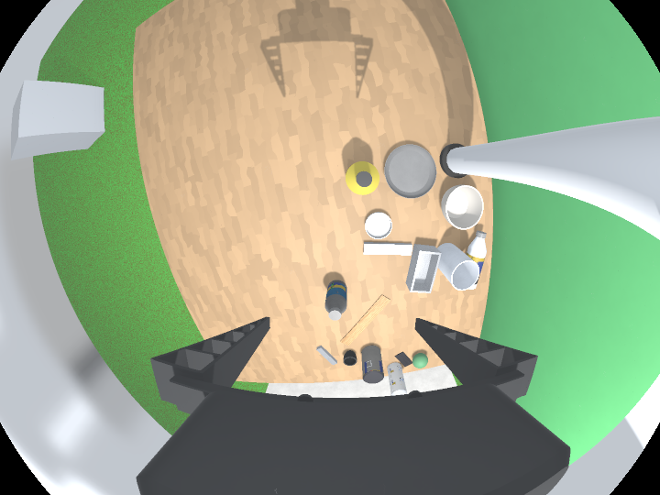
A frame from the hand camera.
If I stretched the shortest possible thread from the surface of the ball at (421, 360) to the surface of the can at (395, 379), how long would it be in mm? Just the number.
45
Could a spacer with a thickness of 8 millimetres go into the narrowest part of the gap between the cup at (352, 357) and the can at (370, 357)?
Yes
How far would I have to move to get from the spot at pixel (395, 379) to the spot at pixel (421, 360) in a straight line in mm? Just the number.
108
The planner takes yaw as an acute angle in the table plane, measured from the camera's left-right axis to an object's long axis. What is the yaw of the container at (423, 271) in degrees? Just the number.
86
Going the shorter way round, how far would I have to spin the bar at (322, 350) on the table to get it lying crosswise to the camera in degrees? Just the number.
54
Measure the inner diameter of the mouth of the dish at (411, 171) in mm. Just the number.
131
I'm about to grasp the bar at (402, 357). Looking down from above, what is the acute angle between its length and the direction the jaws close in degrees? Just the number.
50
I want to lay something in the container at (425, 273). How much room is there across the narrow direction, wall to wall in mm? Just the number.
50
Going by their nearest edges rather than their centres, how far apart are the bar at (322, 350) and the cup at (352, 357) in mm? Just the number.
37
